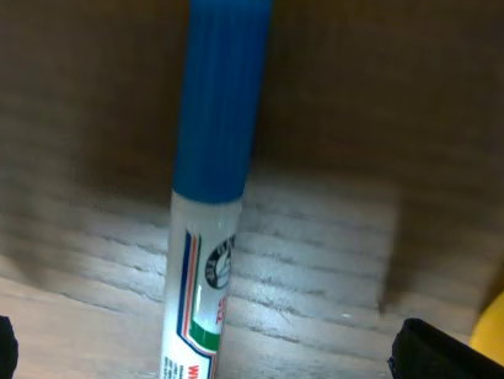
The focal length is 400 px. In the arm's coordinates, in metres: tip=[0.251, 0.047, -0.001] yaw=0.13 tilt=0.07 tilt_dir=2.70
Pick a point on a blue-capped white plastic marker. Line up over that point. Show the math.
Blue-capped white plastic marker: at (230, 6)
Where the gripper would land: (195, 339)
Gap right in the image ≈ 0.005 m
Gap up in the image ≈ 0.072 m
Image right, in the arm's axes = (cos(yaw), sin(yaw)) = (cos(0.13), sin(0.13)) = (0.992, 0.130)
Image up, in the arm's axes = (-sin(yaw), cos(yaw)) = (-0.130, 0.992)
Move = gap right × image right + gap up × image up = 0.005 × (0.992, 0.130) + 0.072 × (-0.130, 0.992) = (-0.004, 0.072) m
New position = tip + move = (0.251, 0.047) + (-0.004, 0.072) = (0.247, 0.119) m
Length of the move = √((-0.004)² + 0.072²) = 0.072 m
Already lined up (within 0.02 m)? 0.072 ≥ 0.02, so no
